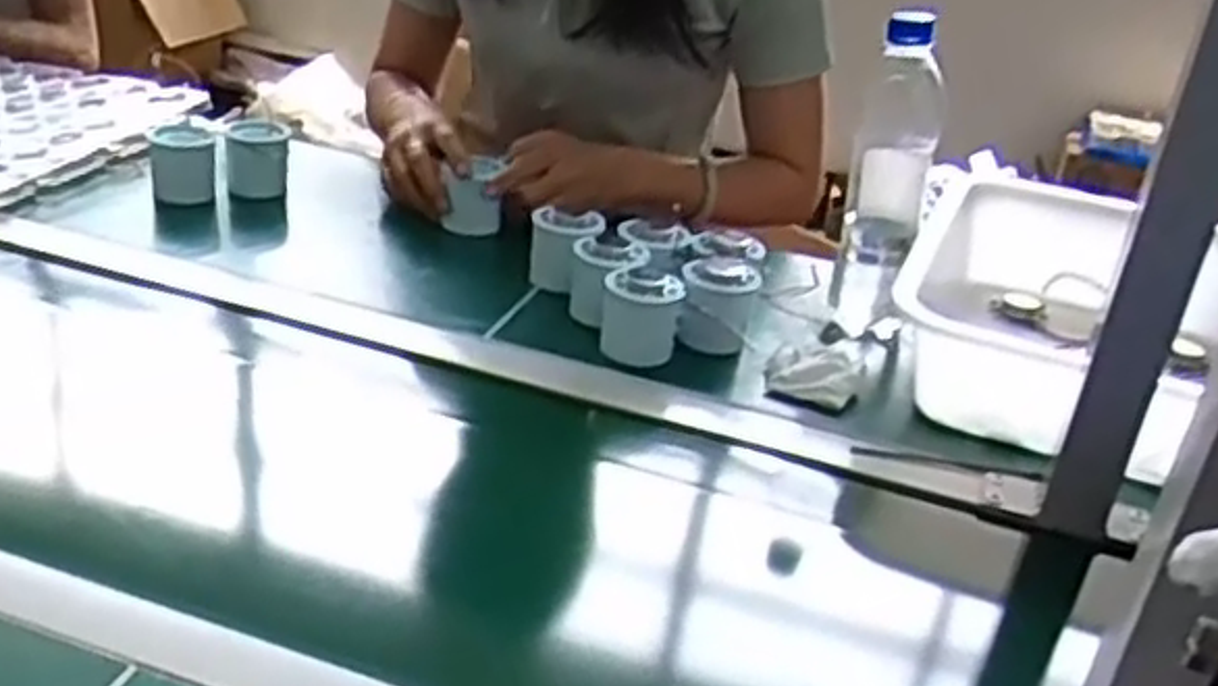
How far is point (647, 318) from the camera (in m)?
0.86
